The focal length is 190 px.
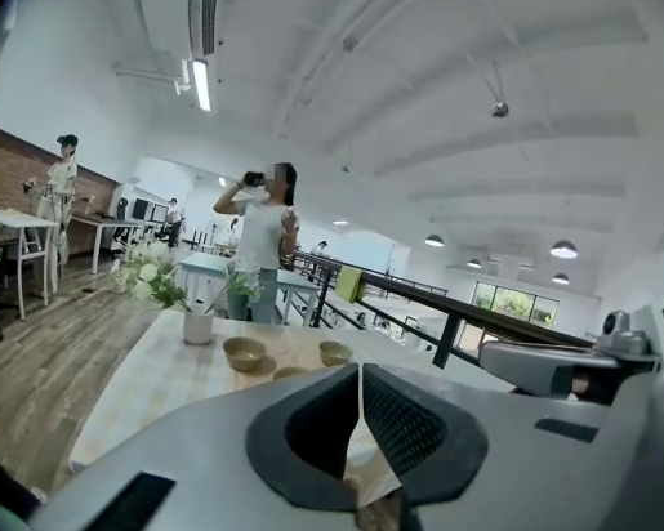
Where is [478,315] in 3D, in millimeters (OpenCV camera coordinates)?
(614, 209, 667)

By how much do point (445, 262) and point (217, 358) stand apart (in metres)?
6.400

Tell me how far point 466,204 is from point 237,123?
557.3 centimetres

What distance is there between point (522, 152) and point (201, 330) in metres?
4.291

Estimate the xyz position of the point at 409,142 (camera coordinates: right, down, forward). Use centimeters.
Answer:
(138.9, -233.8, 313.5)

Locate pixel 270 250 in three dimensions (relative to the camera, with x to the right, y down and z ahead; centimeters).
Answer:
(-38.2, -9.2, 119.1)

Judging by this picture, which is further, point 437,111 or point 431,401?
point 437,111

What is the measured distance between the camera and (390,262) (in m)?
5.543

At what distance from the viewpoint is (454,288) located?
209.21 inches

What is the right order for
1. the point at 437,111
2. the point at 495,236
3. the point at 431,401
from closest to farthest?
1. the point at 431,401
2. the point at 437,111
3. the point at 495,236

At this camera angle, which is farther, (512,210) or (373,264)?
(373,264)

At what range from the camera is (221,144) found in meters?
3.382

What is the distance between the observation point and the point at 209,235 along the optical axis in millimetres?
5054

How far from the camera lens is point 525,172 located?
2.349 metres

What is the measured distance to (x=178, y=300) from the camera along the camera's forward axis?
0.430 meters

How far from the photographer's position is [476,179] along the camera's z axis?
10.689 feet

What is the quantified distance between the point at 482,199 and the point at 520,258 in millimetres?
2603

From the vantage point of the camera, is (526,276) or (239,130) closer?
(239,130)

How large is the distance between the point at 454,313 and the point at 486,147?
3.437 metres

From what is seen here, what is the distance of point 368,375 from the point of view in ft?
0.308

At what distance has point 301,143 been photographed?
3905mm

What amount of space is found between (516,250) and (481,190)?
9.262 ft

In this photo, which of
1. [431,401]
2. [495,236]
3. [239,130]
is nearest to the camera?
[431,401]
